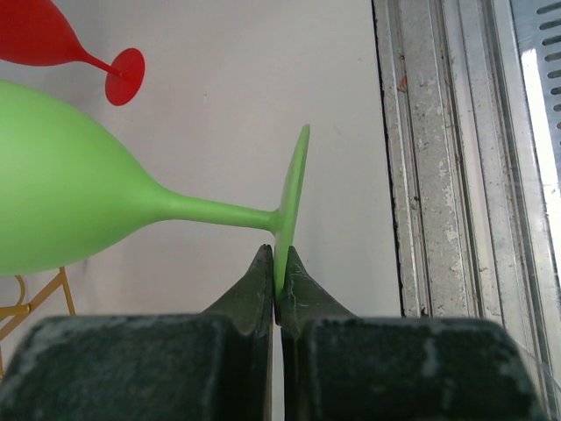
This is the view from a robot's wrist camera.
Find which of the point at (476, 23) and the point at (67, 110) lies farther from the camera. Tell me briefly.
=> the point at (476, 23)
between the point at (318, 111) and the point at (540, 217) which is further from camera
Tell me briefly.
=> The point at (318, 111) is the more distant one.
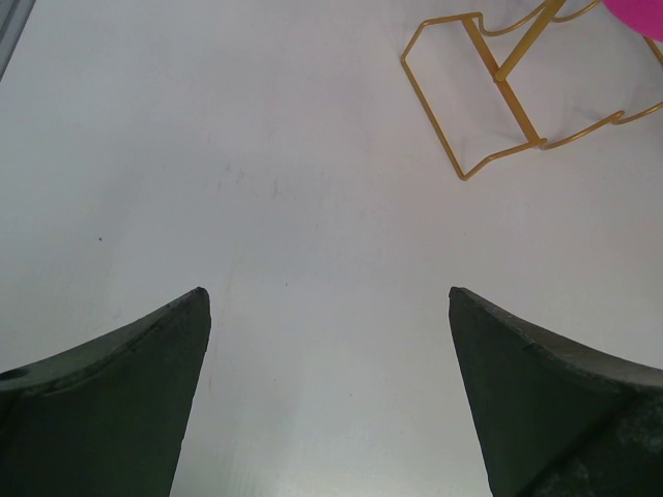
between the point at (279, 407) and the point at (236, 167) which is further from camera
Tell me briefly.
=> The point at (236, 167) is the more distant one.
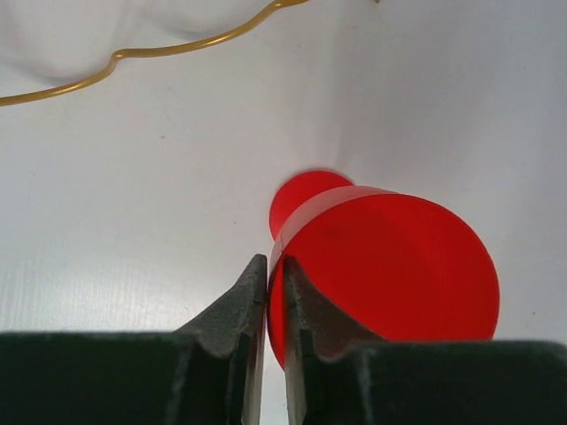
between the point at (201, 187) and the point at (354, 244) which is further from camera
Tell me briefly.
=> The point at (201, 187) is the more distant one.
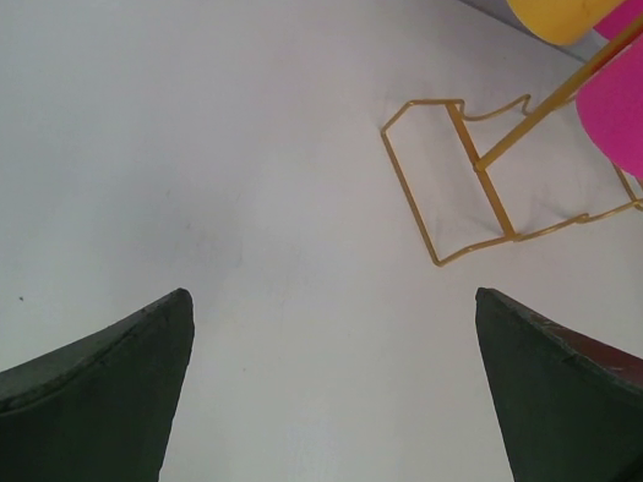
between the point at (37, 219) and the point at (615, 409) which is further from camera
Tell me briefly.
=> The point at (37, 219) is the more distant one.
